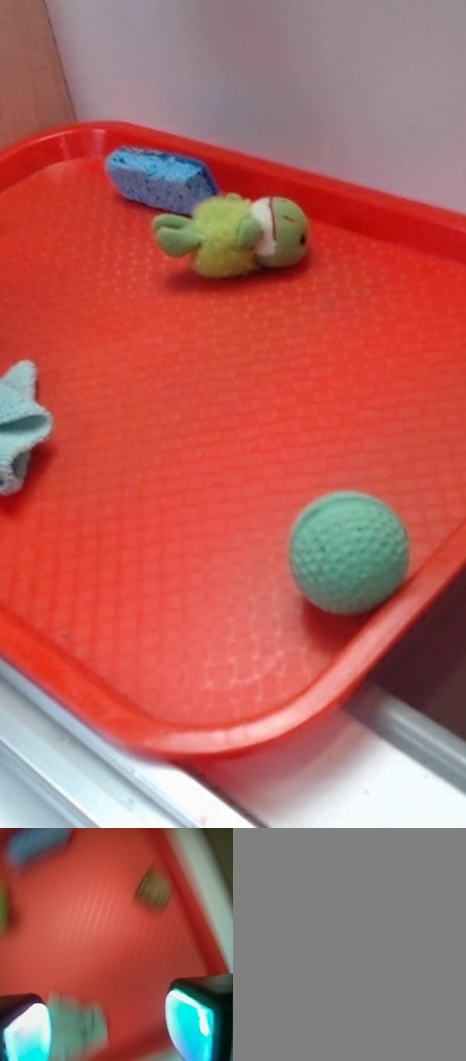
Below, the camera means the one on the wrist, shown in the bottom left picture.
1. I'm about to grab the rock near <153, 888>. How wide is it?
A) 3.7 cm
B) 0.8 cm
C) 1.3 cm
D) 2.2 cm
A
